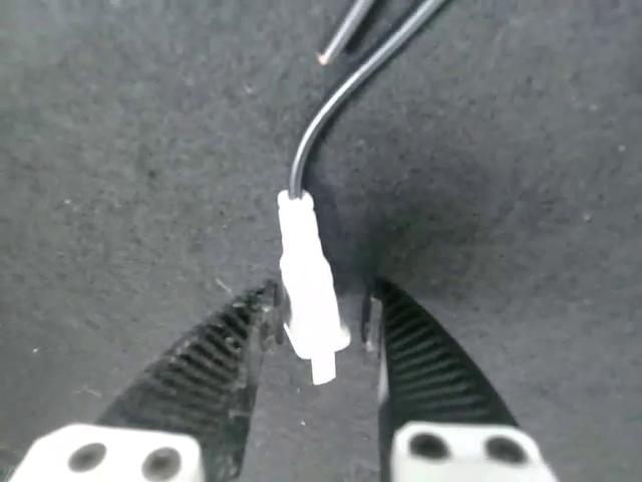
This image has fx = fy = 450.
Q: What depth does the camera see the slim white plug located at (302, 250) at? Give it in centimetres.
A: 11.1 cm
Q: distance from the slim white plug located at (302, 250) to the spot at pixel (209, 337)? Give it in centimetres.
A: 3.0 cm
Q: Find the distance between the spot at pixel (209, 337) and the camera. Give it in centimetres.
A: 10.5 cm
